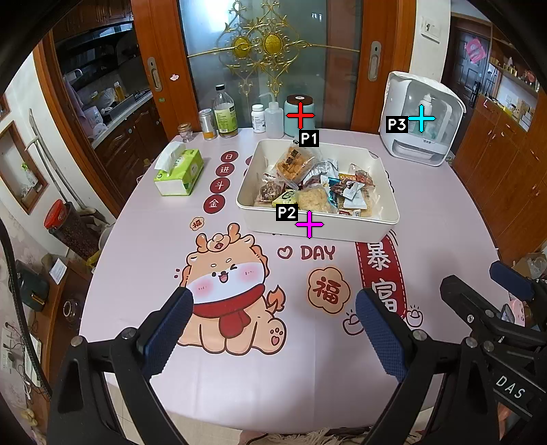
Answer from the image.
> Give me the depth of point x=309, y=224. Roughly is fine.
Maybe 394 mm.
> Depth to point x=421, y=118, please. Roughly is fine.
482 mm, roughly.
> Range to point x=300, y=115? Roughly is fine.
Around 604 mm.
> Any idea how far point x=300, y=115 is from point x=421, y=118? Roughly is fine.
Roughly 411 mm in a straight line.
